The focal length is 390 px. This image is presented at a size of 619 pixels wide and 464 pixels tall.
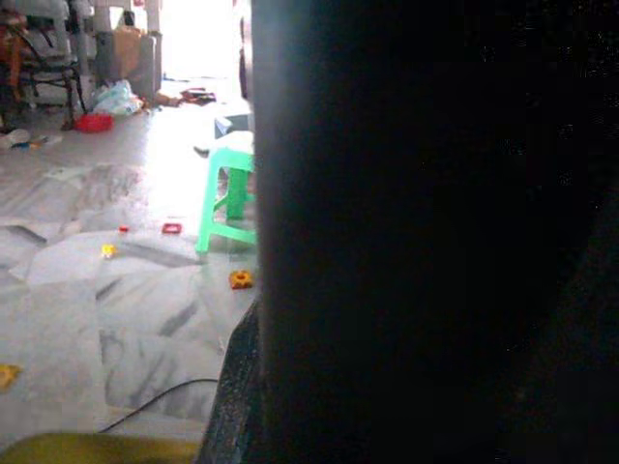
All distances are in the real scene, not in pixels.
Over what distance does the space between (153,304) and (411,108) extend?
4.050 ft

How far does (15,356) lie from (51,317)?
0.437ft

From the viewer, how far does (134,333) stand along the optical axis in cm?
105.5

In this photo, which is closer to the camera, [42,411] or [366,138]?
[366,138]

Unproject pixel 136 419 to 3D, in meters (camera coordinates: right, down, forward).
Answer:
(-0.382, 0.418, 0.860)

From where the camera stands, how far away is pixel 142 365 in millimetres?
975

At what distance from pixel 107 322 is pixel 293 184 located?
47.16 inches

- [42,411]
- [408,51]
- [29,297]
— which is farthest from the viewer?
[29,297]

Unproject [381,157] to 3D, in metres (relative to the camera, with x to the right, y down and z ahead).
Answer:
(0.009, -0.009, 0.051)

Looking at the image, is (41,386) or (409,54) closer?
(409,54)

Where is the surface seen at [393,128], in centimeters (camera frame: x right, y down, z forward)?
(1.0, -1.3, 5.0)

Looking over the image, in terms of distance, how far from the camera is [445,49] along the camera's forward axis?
1.85 inches

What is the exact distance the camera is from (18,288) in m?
1.147

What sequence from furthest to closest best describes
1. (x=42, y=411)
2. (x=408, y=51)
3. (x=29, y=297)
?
(x=29, y=297), (x=42, y=411), (x=408, y=51)

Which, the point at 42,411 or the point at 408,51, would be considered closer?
the point at 408,51

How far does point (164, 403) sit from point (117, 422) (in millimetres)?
100

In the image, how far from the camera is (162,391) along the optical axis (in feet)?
3.017

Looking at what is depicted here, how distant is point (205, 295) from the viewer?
1220mm

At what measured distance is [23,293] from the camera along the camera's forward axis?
44.64 inches

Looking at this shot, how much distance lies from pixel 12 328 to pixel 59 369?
8.40 inches

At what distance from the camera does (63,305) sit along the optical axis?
3.651ft

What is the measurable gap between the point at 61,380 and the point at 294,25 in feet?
3.635

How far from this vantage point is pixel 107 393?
35.39 inches
